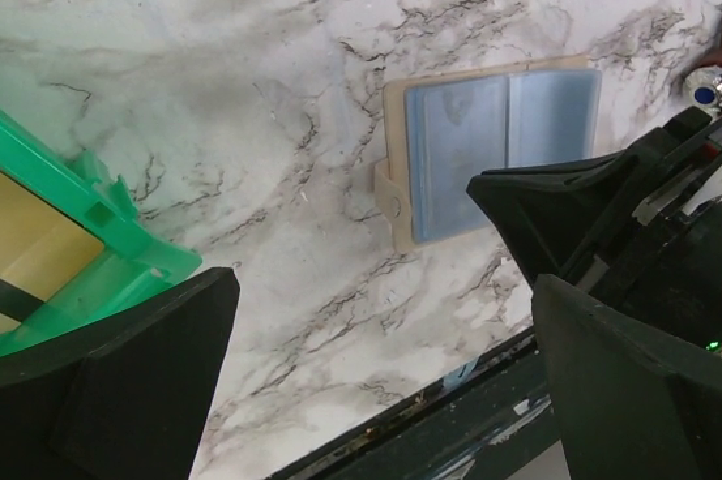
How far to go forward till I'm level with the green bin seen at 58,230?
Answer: 0.055 metres ahead.
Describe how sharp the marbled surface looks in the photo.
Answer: Fairly clear, slightly soft
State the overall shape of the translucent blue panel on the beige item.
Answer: Roughly rectangular
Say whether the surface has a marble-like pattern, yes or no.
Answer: Yes
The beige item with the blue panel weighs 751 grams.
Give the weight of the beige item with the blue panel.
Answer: 751 grams
